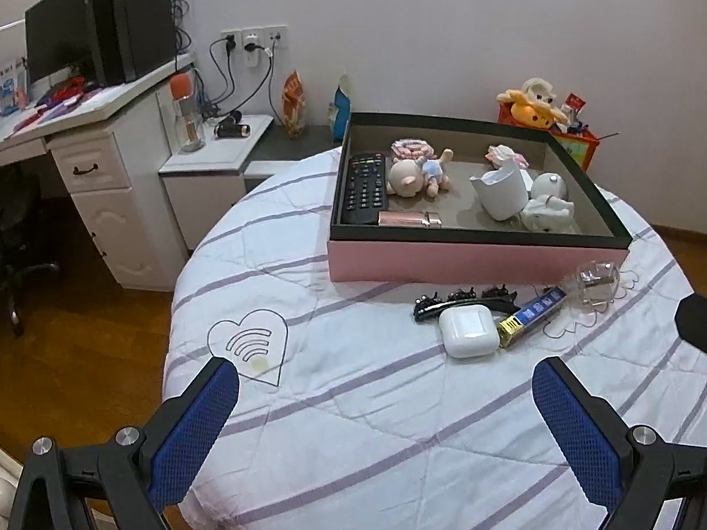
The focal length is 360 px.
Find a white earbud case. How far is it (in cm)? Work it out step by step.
Pixel: (466, 331)
Endpoints: (441, 336), (496, 326)
Apparent size = sqrt((496 - 441)^2 + (336 - 326)^2) = 56 px
Real size ≈ 4.2 cm
Depth = focal length * real size / apparent size = 360 * 4.2 / 56 = 27.0 cm
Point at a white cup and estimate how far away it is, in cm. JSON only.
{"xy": [501, 193], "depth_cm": 34.0}
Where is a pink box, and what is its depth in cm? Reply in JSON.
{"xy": [478, 265], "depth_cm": 28.9}
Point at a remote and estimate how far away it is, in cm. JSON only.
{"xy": [364, 187], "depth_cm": 36.7}
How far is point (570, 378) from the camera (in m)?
0.09
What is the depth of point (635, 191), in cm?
140.4
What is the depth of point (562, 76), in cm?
107.9
